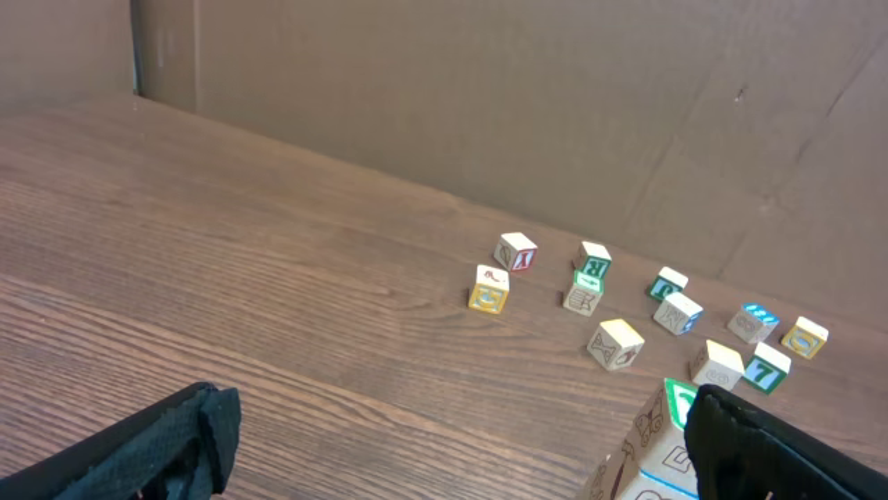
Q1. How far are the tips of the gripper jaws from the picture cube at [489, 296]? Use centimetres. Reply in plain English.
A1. Distance from the fingertips to the picture cube at [489, 296]: 31.3 centimeters.

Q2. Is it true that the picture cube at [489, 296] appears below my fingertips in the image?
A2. No.

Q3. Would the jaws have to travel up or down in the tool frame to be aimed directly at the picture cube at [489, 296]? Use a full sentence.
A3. It's down.

